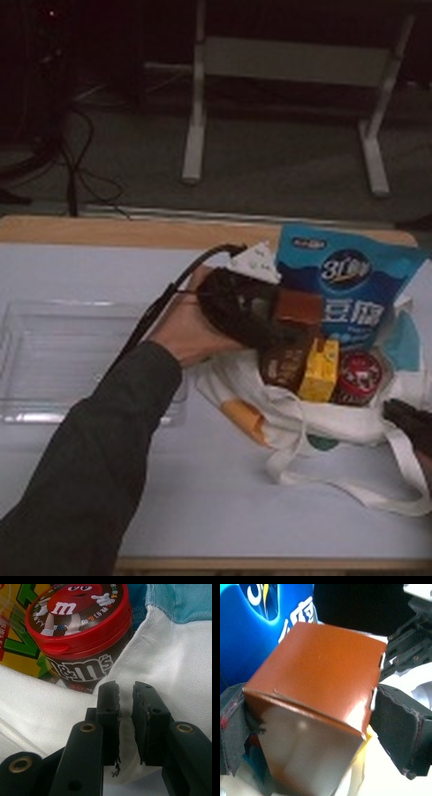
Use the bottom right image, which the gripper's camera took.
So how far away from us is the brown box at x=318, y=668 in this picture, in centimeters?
Roughly 8.3cm from the viewpoint.
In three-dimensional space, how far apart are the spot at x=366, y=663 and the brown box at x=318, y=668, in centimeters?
About 2.1cm, straight-line.
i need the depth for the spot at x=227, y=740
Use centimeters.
Around 6.5cm.
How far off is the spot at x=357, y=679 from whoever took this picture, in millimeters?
82mm or so.
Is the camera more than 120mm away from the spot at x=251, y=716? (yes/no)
no
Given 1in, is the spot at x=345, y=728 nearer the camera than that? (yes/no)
no
